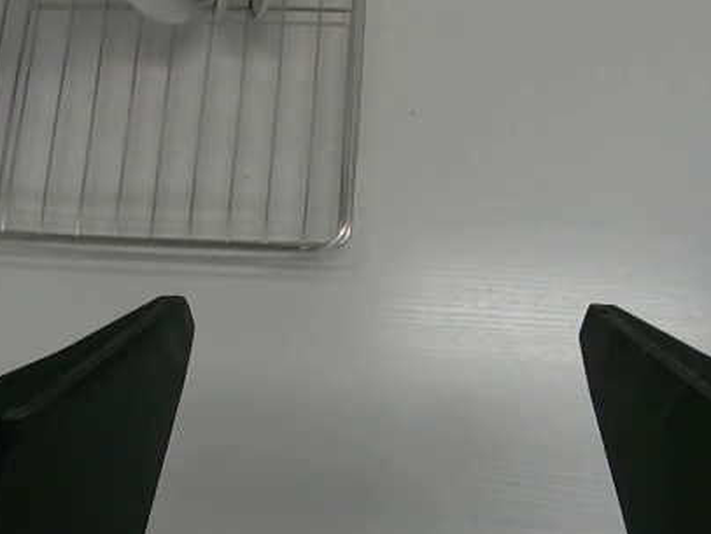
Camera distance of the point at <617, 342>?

4.9 inches.

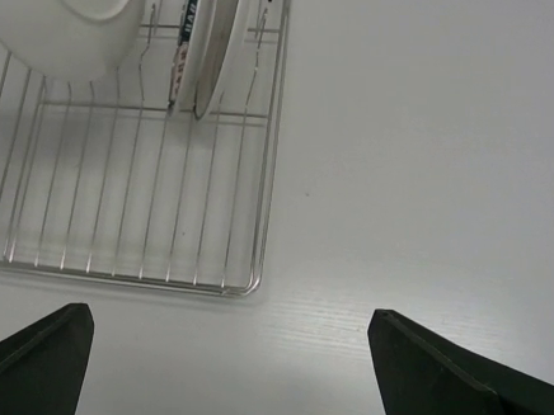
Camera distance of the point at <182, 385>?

19.9 inches.

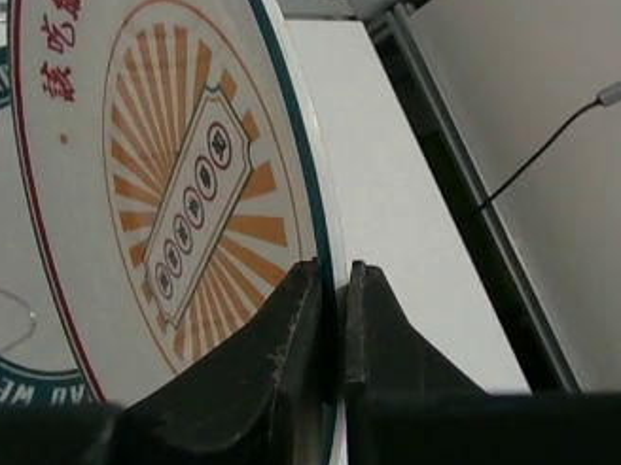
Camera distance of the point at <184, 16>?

6.8 inches.

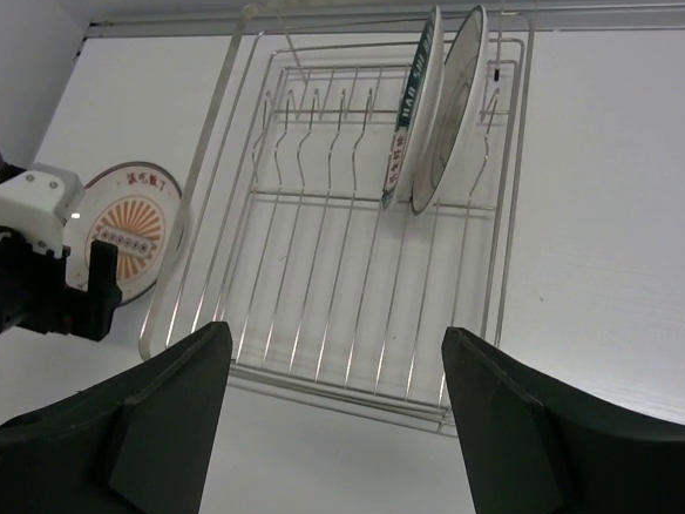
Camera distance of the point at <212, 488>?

18.2 inches.

